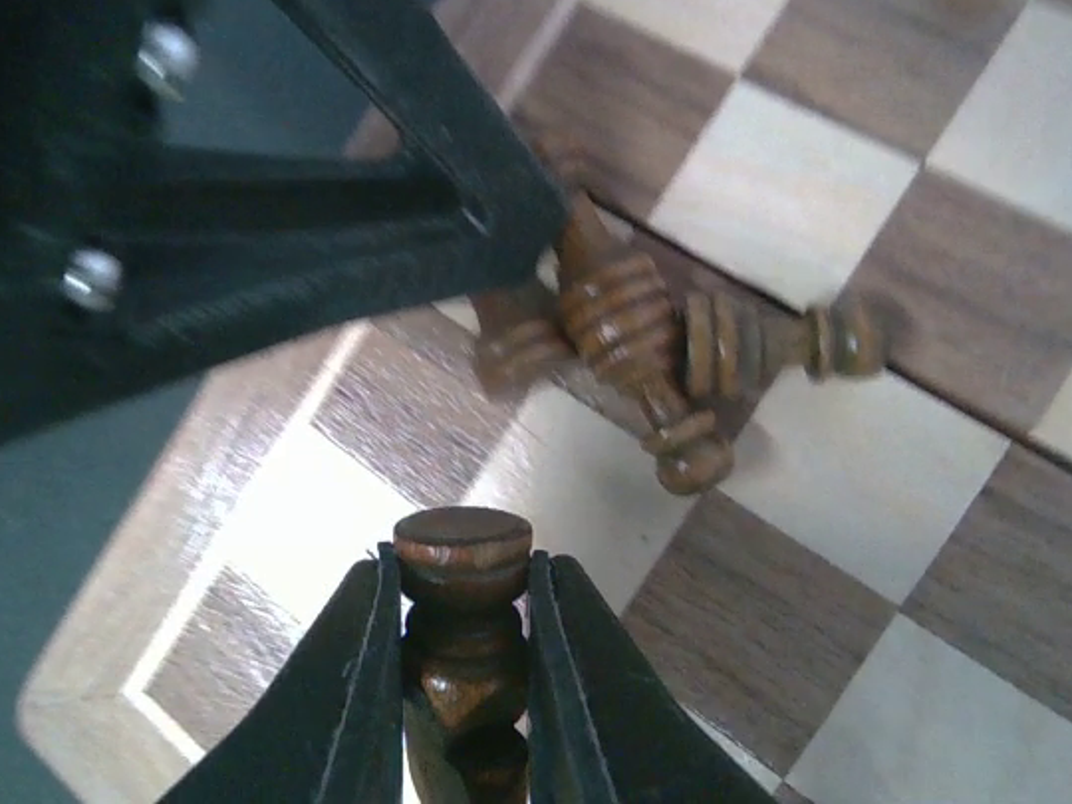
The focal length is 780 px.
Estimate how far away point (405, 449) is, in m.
0.134
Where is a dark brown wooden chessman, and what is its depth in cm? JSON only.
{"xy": [463, 554], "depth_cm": 8.7}
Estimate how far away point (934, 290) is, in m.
0.113
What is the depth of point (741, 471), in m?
0.118
